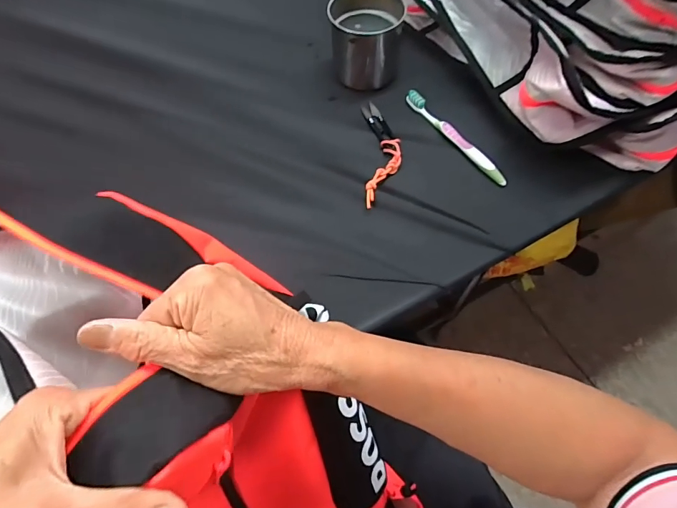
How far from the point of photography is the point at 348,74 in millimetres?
582

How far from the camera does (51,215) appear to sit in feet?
2.018

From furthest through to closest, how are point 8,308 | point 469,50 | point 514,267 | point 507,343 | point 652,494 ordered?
point 507,343 → point 514,267 → point 469,50 → point 8,308 → point 652,494

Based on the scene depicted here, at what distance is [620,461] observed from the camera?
0.237 meters

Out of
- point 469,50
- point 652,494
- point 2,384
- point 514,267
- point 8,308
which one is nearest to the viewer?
point 652,494

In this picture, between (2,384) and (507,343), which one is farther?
(507,343)

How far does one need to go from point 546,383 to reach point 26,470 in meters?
0.276

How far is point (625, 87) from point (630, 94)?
1.1 cm

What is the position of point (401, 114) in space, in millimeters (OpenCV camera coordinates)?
(88, -195, 564)

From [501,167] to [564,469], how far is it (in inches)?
14.76

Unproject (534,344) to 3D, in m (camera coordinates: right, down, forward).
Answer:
(0.554, 0.256, 1.143)

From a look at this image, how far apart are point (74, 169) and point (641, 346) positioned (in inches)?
56.91

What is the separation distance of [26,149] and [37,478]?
614 millimetres

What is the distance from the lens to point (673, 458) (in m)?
0.230

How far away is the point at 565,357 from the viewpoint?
1122mm

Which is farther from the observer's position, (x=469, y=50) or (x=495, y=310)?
(x=495, y=310)

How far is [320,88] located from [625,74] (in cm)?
37.9

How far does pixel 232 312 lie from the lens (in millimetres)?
218

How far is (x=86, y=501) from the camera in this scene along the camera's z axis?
176 millimetres

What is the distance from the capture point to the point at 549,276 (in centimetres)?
121.3

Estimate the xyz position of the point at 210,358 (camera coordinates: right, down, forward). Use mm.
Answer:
(-69, 56, 217)

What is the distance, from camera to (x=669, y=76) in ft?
1.379

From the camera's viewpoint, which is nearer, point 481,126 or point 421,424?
point 421,424
